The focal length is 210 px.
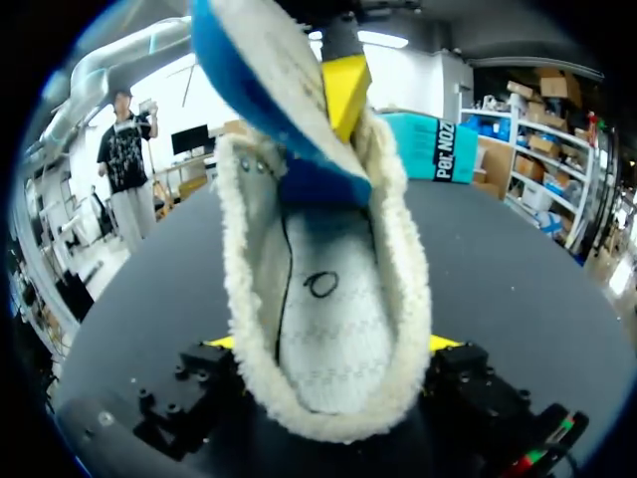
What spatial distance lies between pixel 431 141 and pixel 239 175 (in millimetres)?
429

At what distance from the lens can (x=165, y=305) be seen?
12.6 centimetres

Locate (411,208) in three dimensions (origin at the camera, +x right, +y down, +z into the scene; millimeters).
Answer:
(111, -64, 271)

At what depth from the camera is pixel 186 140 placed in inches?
87.04

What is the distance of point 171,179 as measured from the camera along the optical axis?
2.617 m

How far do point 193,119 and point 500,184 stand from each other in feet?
14.060

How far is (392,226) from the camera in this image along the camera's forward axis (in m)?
0.079

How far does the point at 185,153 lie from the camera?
7.953 ft

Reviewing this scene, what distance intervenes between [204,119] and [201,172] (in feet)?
3.020

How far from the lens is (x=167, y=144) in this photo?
7.336 feet

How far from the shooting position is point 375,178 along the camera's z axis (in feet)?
0.309

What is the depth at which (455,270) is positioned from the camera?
15.8cm

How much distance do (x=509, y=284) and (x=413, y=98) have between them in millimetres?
4367

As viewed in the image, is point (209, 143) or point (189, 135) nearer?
point (189, 135)

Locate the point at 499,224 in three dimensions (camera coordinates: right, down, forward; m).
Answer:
(0.256, -0.046, 0.241)

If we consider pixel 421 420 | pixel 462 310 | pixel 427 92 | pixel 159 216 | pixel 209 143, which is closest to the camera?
pixel 421 420

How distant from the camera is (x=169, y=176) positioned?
100.98 inches

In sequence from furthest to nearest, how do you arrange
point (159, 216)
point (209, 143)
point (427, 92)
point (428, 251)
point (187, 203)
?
1. point (427, 92)
2. point (209, 143)
3. point (159, 216)
4. point (187, 203)
5. point (428, 251)

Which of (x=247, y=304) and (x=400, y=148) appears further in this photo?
(x=400, y=148)

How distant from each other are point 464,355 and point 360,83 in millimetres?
114

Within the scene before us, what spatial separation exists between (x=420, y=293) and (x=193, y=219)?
32.1 cm

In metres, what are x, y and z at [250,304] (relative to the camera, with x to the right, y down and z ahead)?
(-0.028, 0.017, 0.067)

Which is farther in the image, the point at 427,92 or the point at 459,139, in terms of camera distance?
the point at 427,92
